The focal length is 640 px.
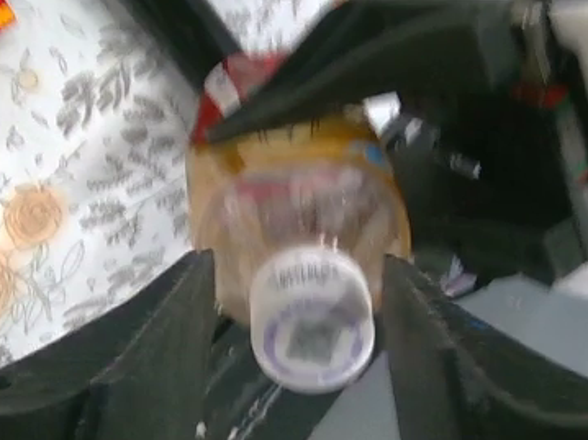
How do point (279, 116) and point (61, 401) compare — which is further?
point (279, 116)

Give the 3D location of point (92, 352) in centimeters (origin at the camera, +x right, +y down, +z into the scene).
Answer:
(-2.8, 1.8, 8.9)

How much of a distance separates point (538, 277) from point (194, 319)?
0.127m

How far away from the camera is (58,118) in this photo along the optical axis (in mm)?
309

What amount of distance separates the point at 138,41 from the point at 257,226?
0.190m

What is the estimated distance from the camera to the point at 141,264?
0.352 metres

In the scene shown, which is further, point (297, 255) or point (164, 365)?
point (297, 255)

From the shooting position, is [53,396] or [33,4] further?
[33,4]

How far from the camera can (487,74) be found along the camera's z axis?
171mm

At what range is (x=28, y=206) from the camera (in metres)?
0.305

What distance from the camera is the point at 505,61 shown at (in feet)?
0.557

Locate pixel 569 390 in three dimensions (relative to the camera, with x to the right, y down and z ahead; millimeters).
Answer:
(32, 20, 74)

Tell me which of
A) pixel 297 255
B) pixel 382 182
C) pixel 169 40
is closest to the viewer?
pixel 297 255

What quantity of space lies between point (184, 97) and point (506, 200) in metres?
0.202

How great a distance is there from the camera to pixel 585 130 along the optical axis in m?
0.186

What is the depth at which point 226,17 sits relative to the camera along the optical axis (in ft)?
1.199

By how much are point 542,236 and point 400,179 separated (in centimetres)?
7.3

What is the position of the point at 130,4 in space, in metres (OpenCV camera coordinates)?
(-0.078, -0.103, 0.302)

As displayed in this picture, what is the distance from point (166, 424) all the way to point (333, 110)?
134 mm

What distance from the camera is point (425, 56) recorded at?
0.182 metres

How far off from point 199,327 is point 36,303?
211 mm

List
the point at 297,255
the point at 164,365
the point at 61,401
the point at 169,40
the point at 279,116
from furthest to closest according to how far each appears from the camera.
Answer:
the point at 169,40, the point at 279,116, the point at 297,255, the point at 164,365, the point at 61,401

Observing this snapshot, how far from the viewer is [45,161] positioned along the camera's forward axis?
0.307 metres
